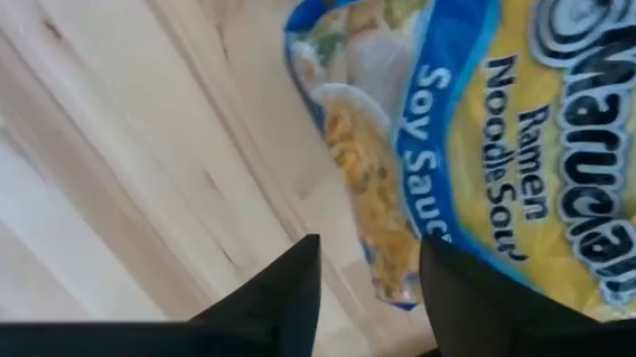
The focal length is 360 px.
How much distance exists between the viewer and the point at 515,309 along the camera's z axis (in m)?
0.059

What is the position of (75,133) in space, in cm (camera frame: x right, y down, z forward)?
(-14.6, -2.7, 22.3)

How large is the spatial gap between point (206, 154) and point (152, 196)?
4.6 cm

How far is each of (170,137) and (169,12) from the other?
0.232 feet

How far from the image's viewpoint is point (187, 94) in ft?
0.721

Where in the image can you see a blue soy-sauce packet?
(512, 142)

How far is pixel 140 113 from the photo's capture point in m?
0.222

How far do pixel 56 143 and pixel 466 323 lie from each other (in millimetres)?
248

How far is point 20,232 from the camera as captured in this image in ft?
0.788

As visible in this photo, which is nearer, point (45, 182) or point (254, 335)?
point (254, 335)

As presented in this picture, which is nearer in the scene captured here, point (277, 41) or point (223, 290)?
point (277, 41)

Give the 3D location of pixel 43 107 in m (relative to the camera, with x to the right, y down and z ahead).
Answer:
(-0.161, -0.041, 0.217)

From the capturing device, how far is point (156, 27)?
0.208 meters

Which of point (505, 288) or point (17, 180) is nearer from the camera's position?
point (505, 288)

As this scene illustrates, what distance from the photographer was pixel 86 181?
23.2 centimetres

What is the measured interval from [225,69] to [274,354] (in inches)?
7.50

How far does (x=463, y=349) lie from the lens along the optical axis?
7.3 cm

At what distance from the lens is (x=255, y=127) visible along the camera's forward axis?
228 millimetres
